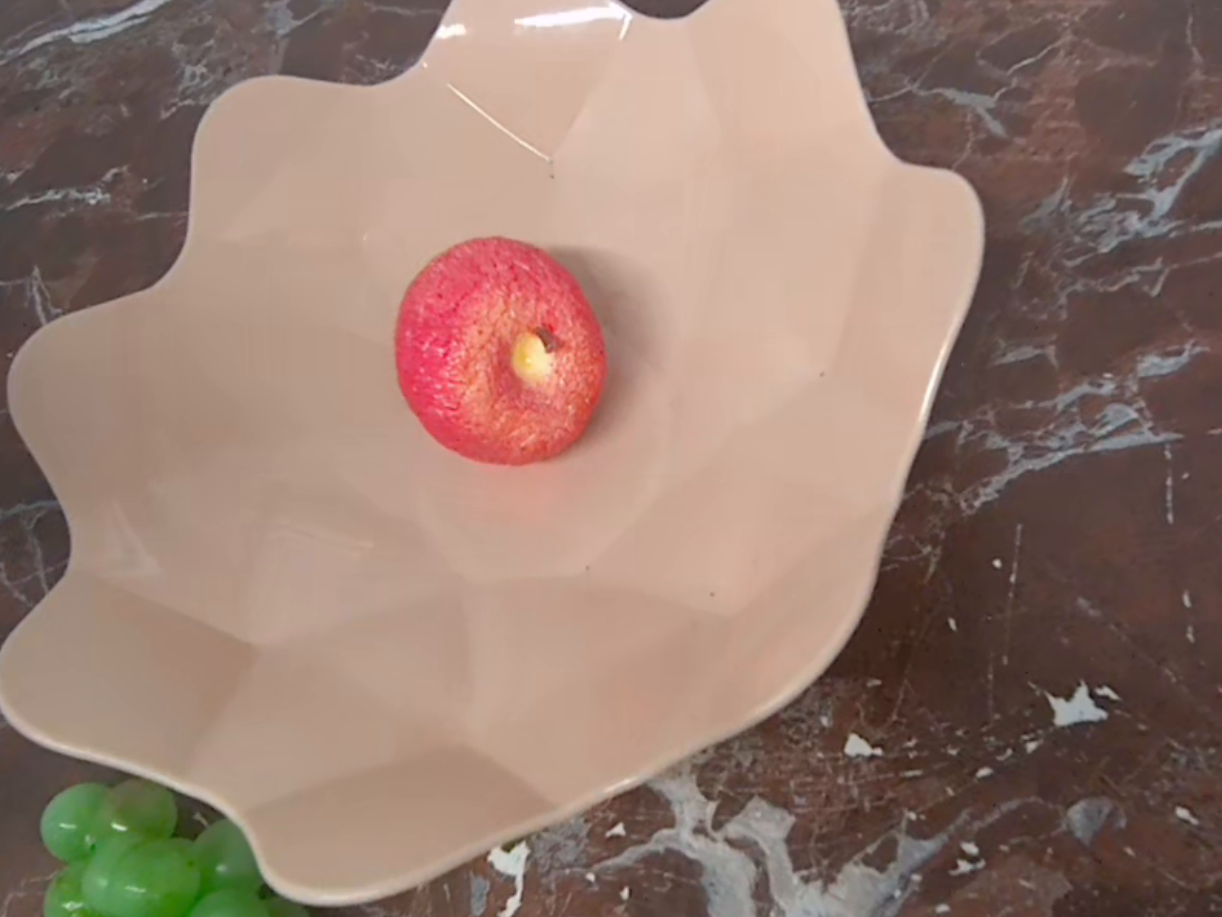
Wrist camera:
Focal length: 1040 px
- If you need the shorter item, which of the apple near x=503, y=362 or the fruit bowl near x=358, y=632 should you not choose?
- The fruit bowl
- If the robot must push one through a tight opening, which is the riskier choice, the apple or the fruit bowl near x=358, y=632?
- The fruit bowl
